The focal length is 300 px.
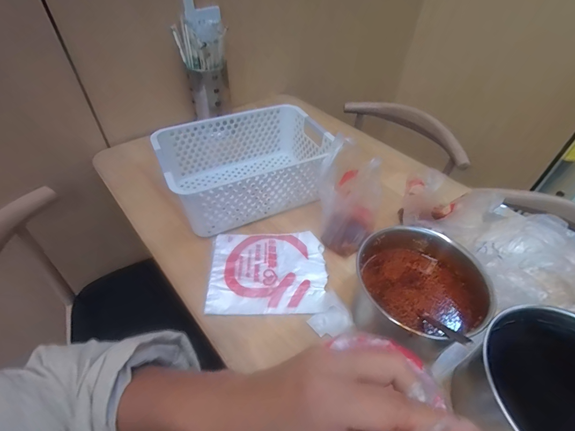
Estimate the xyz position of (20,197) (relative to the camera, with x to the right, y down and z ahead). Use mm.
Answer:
(-509, -34, 574)

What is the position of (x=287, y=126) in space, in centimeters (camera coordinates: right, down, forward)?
(-0.1, -19.6, 66.5)

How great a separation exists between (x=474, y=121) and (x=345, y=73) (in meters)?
0.63

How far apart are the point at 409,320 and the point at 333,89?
893 millimetres

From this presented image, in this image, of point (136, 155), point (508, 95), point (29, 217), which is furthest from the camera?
point (508, 95)

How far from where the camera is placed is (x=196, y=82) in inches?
26.66

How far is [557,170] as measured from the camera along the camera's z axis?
52.47 inches

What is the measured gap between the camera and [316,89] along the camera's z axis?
3.241 feet

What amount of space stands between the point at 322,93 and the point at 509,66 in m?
0.76

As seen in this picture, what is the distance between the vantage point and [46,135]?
0.37 metres

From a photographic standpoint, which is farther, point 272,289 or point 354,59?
point 354,59

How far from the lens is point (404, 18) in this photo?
1103mm

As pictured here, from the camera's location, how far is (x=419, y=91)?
4.240 ft

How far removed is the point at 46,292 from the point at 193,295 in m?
0.49

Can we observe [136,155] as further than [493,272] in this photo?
Yes

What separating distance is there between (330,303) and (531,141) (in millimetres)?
1250

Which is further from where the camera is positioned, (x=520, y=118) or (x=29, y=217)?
(x=520, y=118)

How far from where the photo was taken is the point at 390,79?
49.75 inches

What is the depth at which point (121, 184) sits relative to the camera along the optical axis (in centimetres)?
70.2

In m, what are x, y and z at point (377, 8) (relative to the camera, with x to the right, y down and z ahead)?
(0.294, -0.672, 0.978)

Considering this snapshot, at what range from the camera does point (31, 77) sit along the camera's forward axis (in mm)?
244

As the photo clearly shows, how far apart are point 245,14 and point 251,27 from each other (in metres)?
0.03

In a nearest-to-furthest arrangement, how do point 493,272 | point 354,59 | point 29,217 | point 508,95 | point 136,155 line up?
1. point 493,272
2. point 29,217
3. point 136,155
4. point 354,59
5. point 508,95
